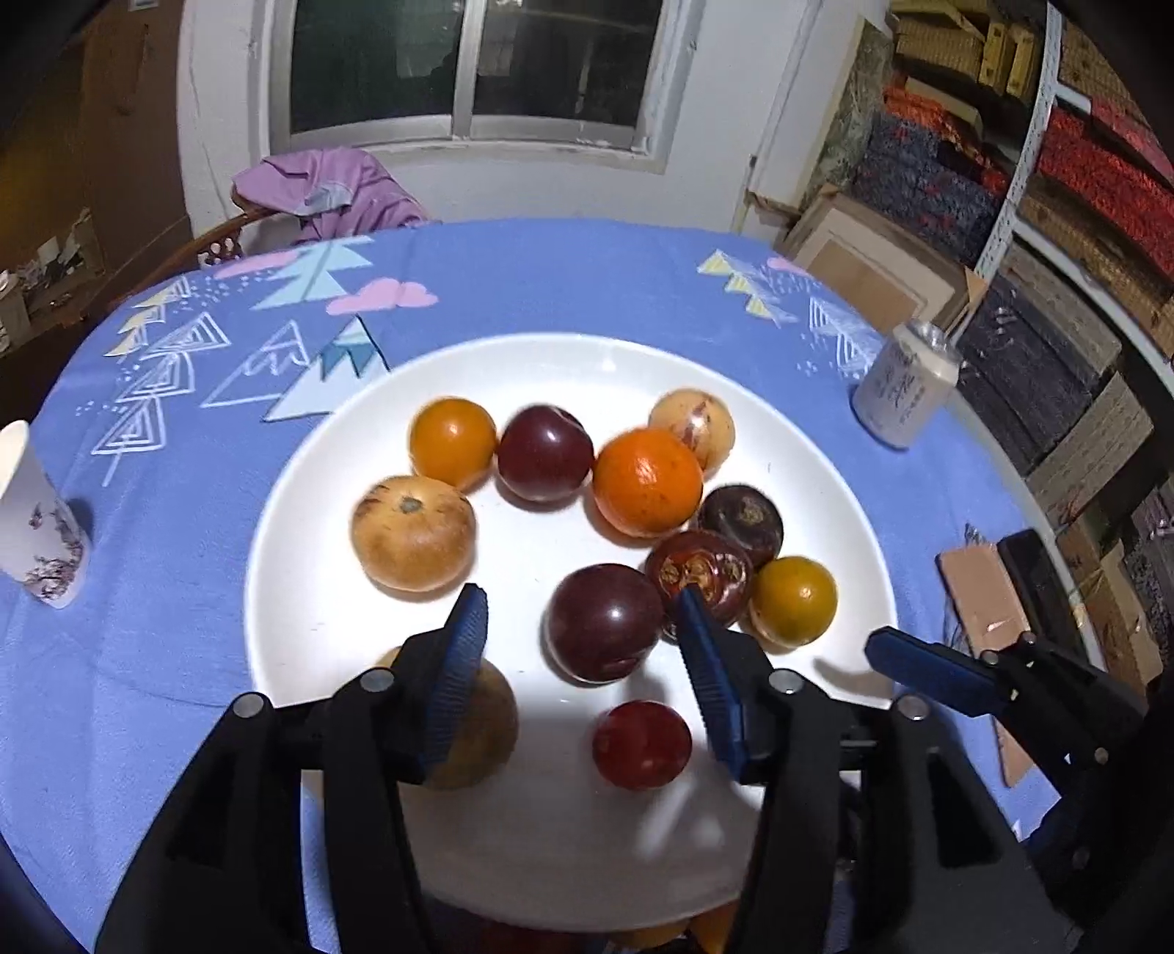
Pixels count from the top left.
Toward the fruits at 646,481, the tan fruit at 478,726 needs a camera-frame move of 5.2 centimetres to the right, 6.4 centimetres up and 6.6 centimetres forward.
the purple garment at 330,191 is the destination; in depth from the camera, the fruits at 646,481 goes farther
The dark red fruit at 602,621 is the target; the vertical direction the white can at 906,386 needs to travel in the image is down.
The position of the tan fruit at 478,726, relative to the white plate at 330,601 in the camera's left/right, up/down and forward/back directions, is 6.7 centimetres to the right, 1.9 centimetres down and 4.3 centimetres back.
